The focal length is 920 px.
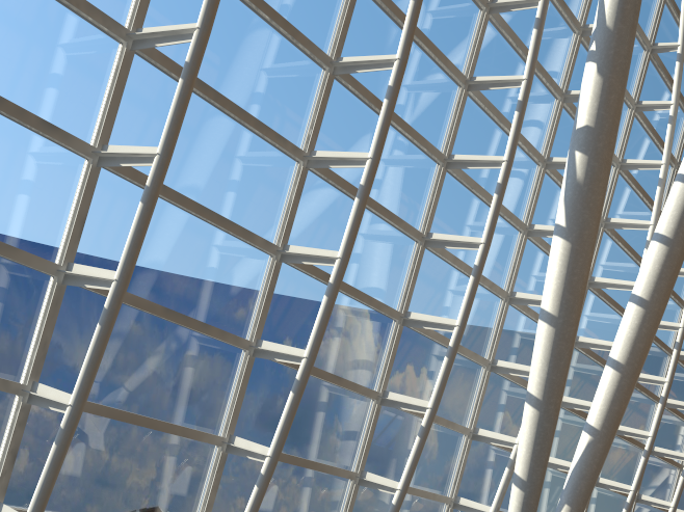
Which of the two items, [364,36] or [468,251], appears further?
[468,251]

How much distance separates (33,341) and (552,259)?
7.27 m

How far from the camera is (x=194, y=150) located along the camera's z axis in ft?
30.9

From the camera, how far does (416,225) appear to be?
12.7 metres

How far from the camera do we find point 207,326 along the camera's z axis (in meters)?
9.62

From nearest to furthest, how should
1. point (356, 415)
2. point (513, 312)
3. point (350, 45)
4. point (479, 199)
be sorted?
point (350, 45)
point (356, 415)
point (479, 199)
point (513, 312)

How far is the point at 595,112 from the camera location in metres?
12.6

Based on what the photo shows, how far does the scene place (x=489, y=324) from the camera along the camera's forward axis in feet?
47.7

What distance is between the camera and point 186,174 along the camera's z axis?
368 inches

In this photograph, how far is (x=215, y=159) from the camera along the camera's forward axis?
966 centimetres

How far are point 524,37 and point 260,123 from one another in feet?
19.5

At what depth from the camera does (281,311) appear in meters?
10.6

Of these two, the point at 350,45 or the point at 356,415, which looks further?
the point at 356,415

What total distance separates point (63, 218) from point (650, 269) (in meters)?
10.1

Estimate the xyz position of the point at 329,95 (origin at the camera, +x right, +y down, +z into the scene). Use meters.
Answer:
(-0.16, -1.81, 10.89)

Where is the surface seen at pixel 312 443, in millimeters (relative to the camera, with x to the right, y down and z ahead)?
(-361, 2346, 11316)

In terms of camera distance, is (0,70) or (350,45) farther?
(350,45)

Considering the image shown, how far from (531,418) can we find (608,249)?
624 cm

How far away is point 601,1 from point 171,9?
20.6ft

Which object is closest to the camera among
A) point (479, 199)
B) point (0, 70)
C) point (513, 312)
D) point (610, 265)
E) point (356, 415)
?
point (0, 70)

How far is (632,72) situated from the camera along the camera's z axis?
17675 millimetres

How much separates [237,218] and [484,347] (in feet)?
19.5

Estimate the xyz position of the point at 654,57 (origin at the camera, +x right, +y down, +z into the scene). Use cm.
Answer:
(572, -358, 1820)
